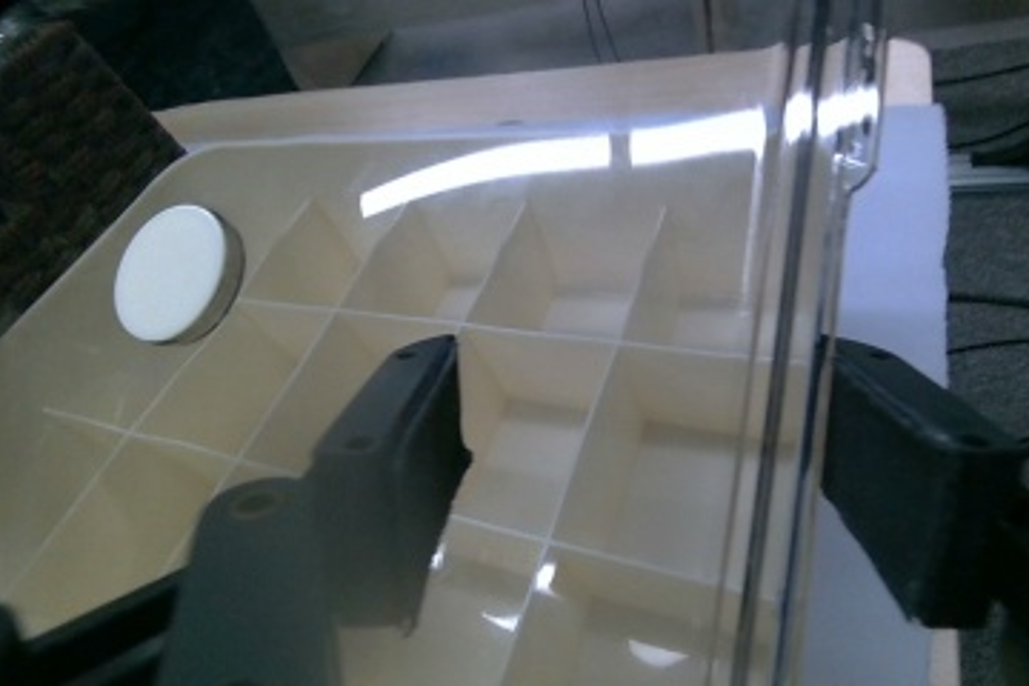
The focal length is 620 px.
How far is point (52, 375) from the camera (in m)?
0.25
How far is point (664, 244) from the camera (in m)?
0.22
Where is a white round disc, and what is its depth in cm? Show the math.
Position in the image: (175, 270)
Edges: (136, 339), (217, 217)
Size in the image = √((217 - 136)² + (339 - 217)²) = 146 px
Actual size ≈ 6.0 cm
Distance = focal length · actual size / size in the image = 620 · 6.0 / 146 = 25.5 cm
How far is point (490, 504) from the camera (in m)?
0.22
